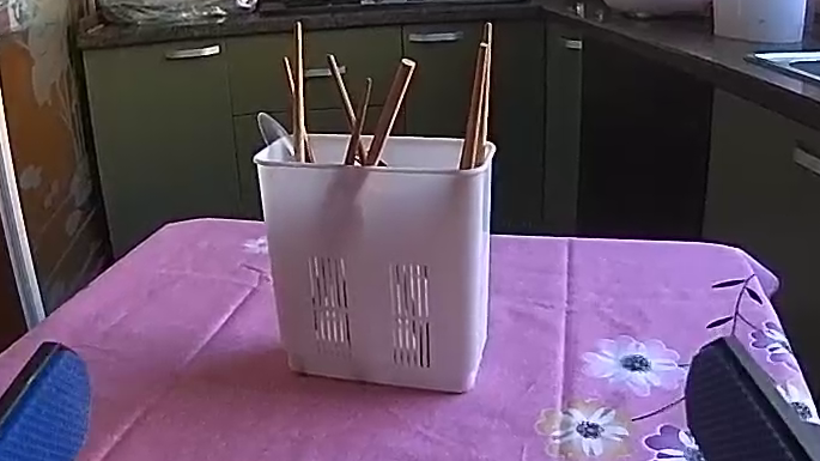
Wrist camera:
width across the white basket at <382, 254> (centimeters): 14.1
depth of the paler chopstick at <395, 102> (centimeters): 41.7
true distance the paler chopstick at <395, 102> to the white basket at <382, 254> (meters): 0.097
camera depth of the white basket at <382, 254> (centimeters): 45.1
